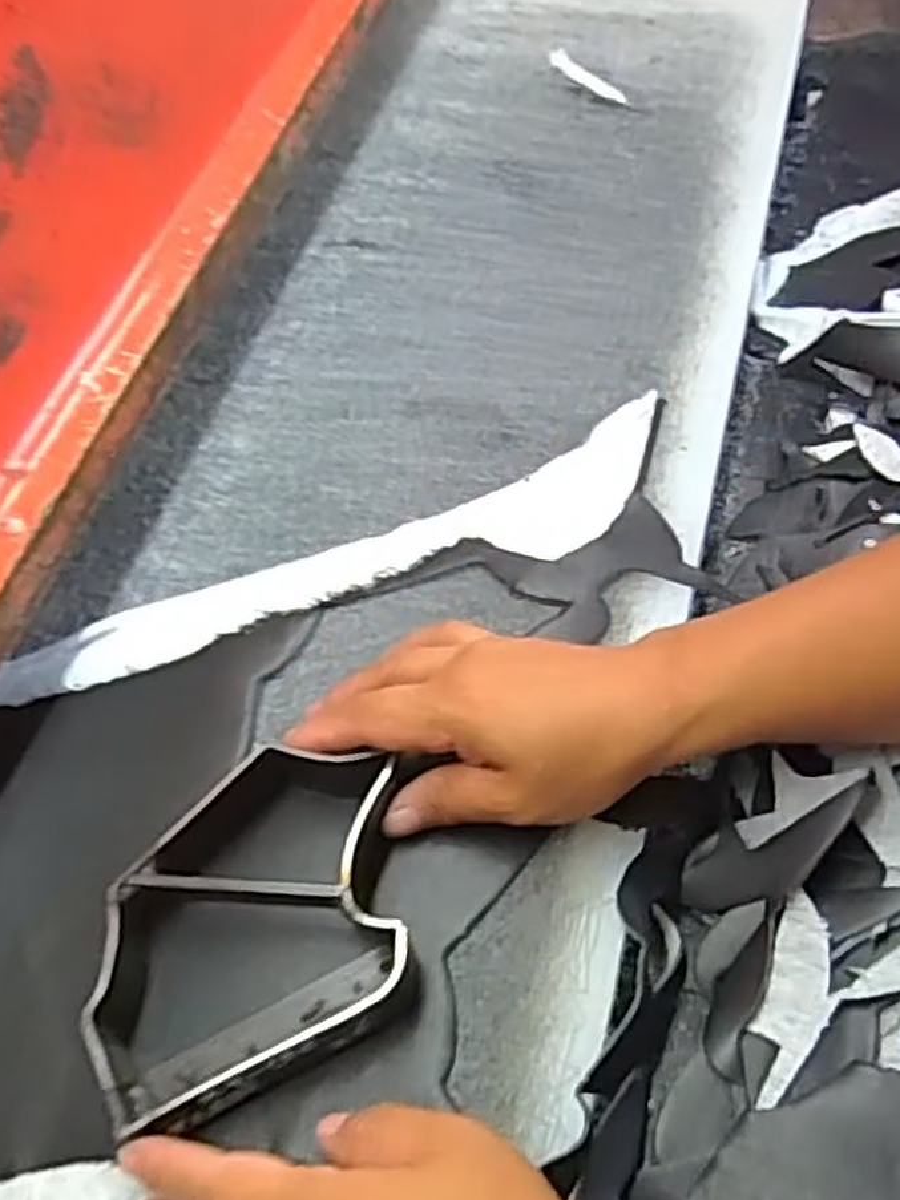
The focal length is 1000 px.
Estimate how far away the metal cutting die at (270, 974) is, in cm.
37.1
